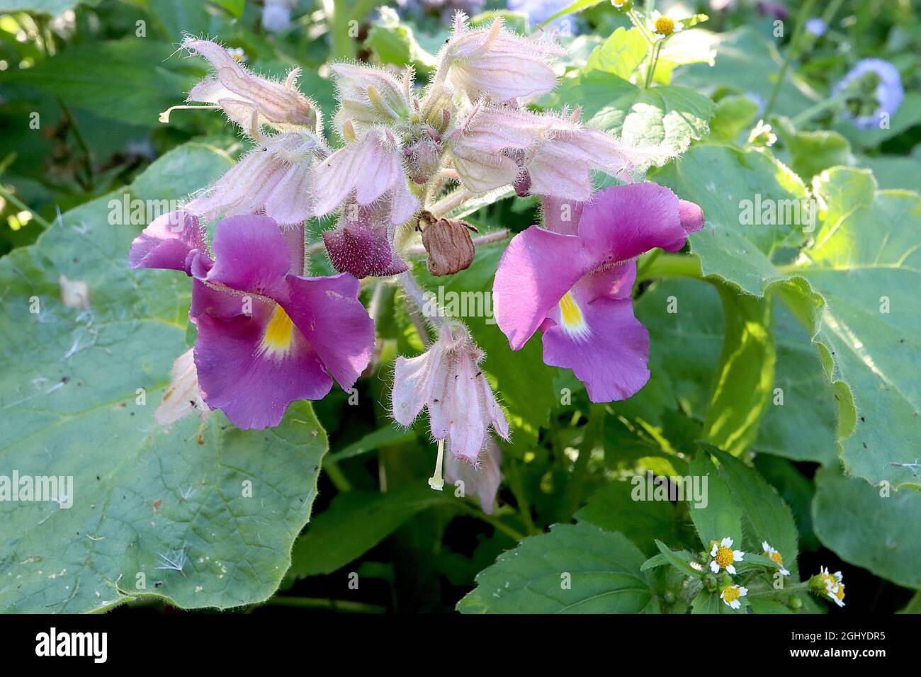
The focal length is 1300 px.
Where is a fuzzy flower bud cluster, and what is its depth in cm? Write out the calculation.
Location: (382, 219)
Opposite edges: (129, 256), (700, 214)
Size in the image = √((700 − 129)² + (256 − 214)²) = 573 px
Real size ≈ 12.3 cm
Distance = focal length × real size / size in the image = 1300 × 12.3 / 573 = 27.9 cm
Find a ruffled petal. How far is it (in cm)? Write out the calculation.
Location: (251, 359)
Opposite edges: (193, 287), (290, 401)
Size in the image = √((290 − 193)² + (401 − 287)²) = 150 px
Real size ≈ 3.2 cm
Distance = focal length × real size / size in the image = 1300 × 3.2 / 150 = 27.7 cm
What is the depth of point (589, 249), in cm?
27.7
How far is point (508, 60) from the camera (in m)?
0.28
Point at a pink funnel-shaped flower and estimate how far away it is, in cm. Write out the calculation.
Location: (260, 316)
Opposite edges: (159, 218), (348, 388)
Size in the image = √((348 − 159)² + (388 − 218)²) = 254 px
Real size ≈ 5.3 cm
Distance = focal length × real size / size in the image = 1300 × 5.3 / 254 = 27.1 cm
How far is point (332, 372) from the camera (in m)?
0.28
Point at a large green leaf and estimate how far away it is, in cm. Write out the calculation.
Location: (565, 576)
Opposite edges: (459, 601), (650, 573)
Size in the image = √((650 − 459)² + (601 − 573)²) = 193 px
Real size ≈ 4.6 cm
Distance = focal length × real size / size in the image = 1300 × 4.6 / 193 = 31.0 cm
